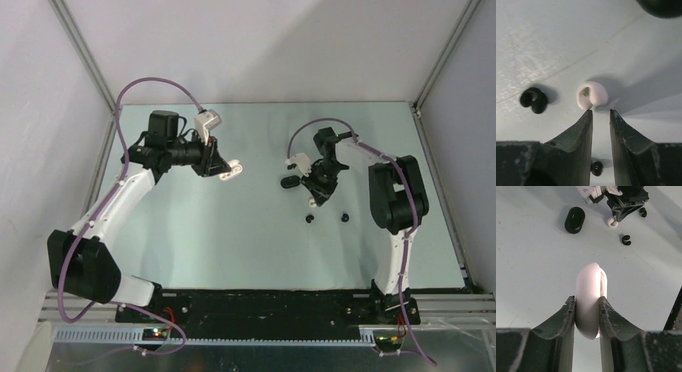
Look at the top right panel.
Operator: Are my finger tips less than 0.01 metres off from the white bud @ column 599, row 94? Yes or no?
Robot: No.
